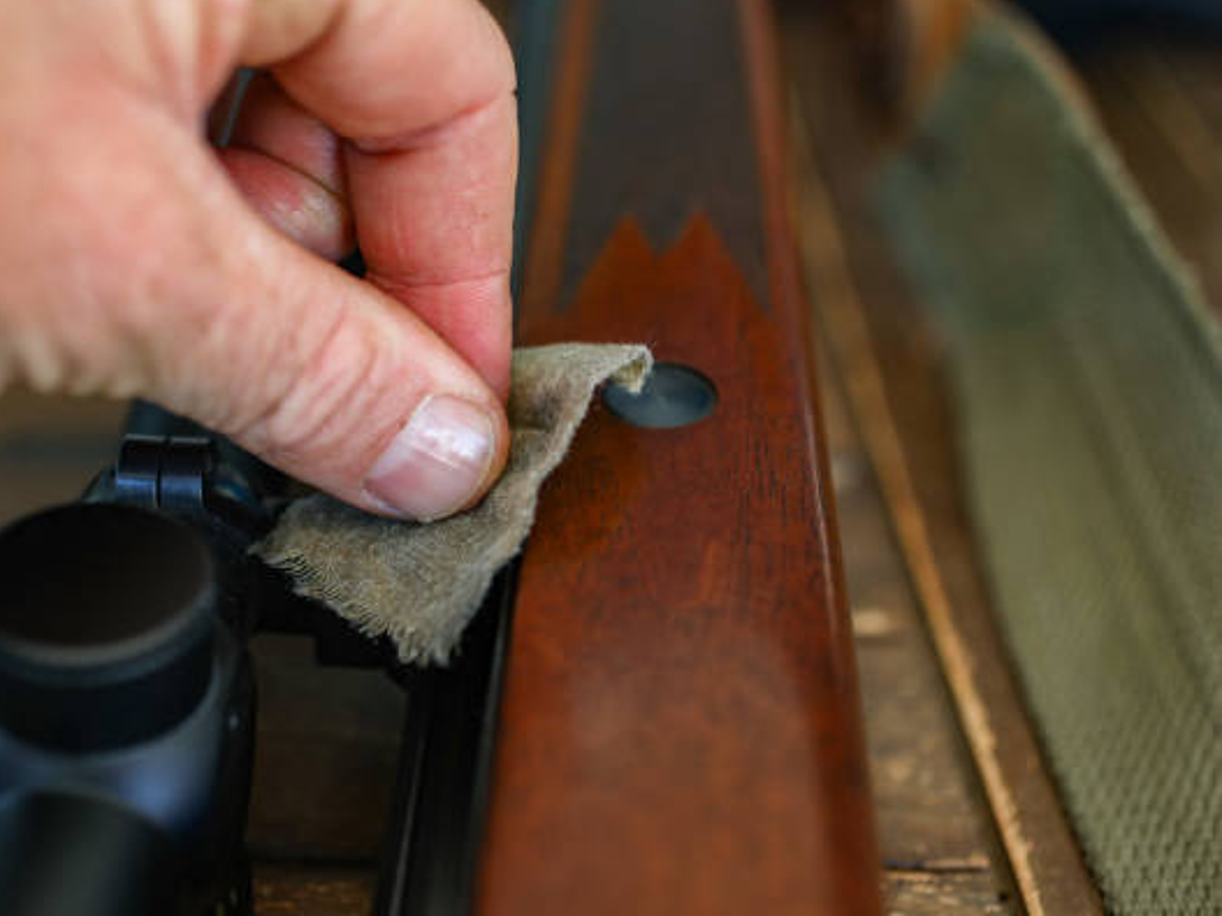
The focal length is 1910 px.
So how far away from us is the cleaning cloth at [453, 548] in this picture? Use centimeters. ~23.4 centimeters
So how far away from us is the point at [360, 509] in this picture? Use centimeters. ~24.1 centimeters
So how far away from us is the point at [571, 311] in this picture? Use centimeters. ~28.0 centimeters
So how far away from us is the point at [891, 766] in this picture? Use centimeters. ~27.3 centimeters
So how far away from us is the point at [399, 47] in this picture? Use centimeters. ~22.1 centimeters
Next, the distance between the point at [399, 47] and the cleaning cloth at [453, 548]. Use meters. ~0.060 meters
